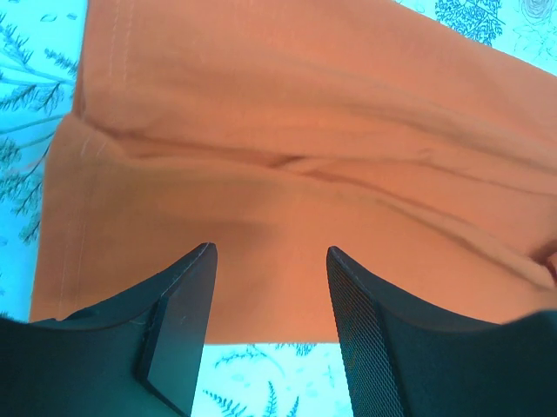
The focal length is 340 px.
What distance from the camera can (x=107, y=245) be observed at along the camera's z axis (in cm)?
16.8

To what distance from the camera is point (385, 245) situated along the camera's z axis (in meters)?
0.233

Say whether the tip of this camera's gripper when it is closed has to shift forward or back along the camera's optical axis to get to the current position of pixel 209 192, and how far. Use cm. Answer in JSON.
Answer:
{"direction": "forward", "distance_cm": 3.2}

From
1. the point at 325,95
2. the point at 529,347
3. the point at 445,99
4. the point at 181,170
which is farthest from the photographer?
the point at 445,99

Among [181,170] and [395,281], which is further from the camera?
[395,281]

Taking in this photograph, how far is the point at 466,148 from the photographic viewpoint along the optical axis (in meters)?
0.233

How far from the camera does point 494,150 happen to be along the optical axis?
0.786ft

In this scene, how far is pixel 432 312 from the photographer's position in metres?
0.076

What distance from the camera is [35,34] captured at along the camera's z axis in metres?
0.145

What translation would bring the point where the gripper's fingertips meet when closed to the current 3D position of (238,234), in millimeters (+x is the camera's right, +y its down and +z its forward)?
(-17, -5, 43)

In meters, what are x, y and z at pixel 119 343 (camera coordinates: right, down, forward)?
(-0.027, 0.023, 0.060)

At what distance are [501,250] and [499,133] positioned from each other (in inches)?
3.50

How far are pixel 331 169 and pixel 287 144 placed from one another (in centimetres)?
3.1

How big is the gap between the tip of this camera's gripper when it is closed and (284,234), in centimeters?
5.4

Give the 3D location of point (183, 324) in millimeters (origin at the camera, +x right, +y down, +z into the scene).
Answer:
(-26, 33, 100)

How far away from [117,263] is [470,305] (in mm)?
263

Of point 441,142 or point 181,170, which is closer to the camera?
point 181,170

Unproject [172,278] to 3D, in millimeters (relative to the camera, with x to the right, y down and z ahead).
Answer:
(-30, 20, 102)

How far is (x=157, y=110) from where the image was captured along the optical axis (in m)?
0.167

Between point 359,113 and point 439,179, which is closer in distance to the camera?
point 359,113

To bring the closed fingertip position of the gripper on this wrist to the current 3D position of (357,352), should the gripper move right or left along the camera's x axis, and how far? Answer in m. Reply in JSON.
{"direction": "right", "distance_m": 0.025}

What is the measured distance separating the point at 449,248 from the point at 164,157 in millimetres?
209

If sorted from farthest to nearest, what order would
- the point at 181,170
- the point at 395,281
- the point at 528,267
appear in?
the point at 528,267, the point at 395,281, the point at 181,170

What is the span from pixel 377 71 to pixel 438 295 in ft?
0.558

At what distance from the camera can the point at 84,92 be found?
0.508 ft

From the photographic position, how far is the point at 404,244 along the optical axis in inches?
9.38
